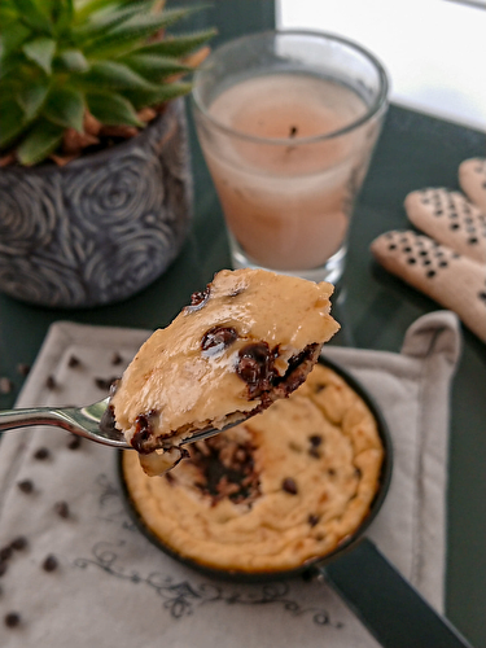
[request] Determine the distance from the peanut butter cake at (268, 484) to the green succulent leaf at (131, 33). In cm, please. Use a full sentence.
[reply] The actual distance between the peanut butter cake at (268, 484) and the green succulent leaf at (131, 33) is close to 22.8 cm.
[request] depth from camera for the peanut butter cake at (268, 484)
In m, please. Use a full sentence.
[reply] In this image, the depth of the peanut butter cake at (268, 484) is roughly 0.484 m.
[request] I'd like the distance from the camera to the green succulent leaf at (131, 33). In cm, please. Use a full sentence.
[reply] The estimated depth of the green succulent leaf at (131, 33) from the camera is 49.1 cm.
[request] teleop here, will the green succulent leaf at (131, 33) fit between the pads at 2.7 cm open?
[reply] Yep.
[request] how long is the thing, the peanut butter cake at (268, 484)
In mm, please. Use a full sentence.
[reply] At its longest, the peanut butter cake at (268, 484) measures roughly 116 mm.
